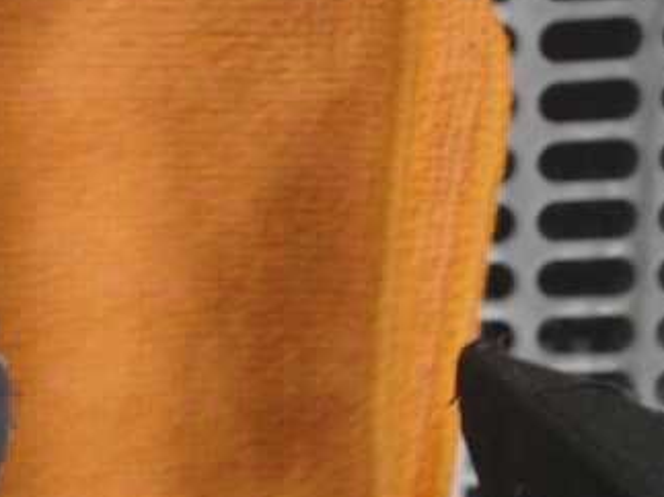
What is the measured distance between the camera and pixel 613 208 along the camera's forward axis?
285 mm

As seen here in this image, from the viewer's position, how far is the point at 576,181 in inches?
10.96

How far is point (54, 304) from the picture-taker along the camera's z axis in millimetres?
194

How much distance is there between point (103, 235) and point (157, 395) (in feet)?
0.09

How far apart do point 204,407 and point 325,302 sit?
0.03 meters

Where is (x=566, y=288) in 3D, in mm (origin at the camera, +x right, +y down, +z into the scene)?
(50, 9, 285)

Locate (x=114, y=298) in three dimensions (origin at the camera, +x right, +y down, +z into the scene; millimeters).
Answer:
(-33, 8, 196)

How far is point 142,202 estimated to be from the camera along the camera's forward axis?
19.5cm

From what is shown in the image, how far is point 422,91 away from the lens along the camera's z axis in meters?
0.19

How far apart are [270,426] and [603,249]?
0.349 ft

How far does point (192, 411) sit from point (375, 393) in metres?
0.03

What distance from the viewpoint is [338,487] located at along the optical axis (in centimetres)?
20.3

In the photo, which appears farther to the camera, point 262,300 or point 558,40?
point 558,40

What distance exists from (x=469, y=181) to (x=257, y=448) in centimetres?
5.3

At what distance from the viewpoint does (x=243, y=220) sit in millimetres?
196

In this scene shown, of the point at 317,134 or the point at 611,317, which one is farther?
the point at 611,317

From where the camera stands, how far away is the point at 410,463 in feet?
0.66

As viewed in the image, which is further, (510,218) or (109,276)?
(510,218)

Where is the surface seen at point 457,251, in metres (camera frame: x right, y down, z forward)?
(0.019, 0.001, 0.202)

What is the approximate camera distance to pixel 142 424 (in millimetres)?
200
